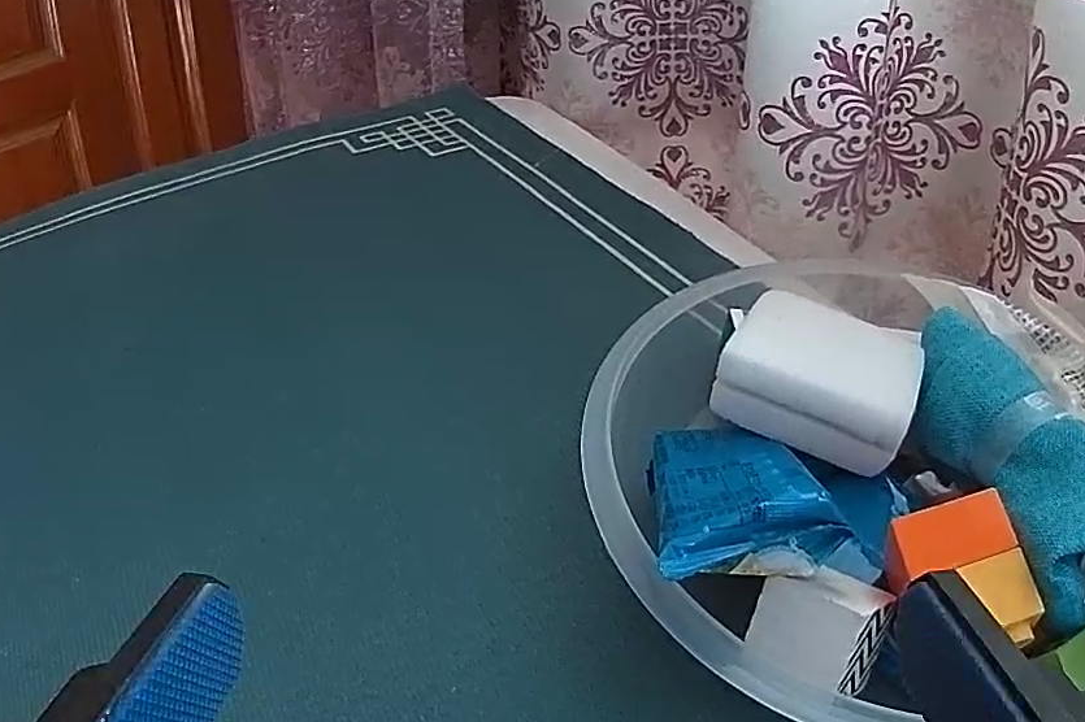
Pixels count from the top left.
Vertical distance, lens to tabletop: 21 cm
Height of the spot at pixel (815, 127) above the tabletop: 7 cm
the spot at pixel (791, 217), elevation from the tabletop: 2 cm
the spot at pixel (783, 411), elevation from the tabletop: 5 cm
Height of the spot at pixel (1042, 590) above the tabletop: 6 cm
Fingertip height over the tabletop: 10 cm
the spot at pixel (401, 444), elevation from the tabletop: 0 cm
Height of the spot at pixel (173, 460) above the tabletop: 0 cm
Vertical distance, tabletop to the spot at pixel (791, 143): 6 cm
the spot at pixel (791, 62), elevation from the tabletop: 10 cm
